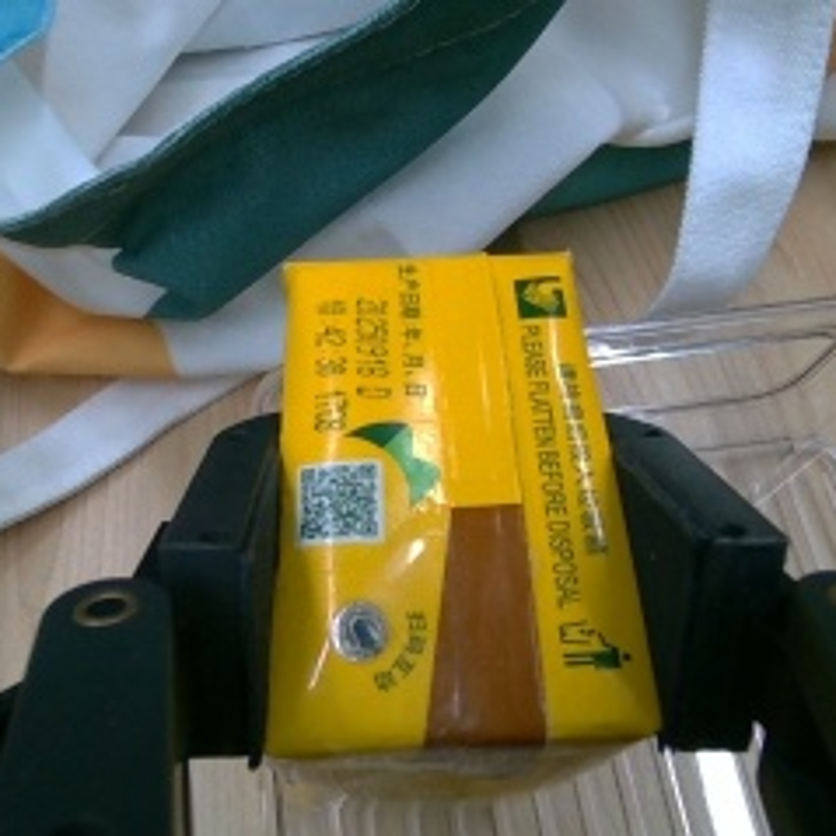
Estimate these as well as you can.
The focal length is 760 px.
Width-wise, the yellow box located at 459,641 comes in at 3.6 cm.
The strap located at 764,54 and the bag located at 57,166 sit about 16.3 cm from each other.
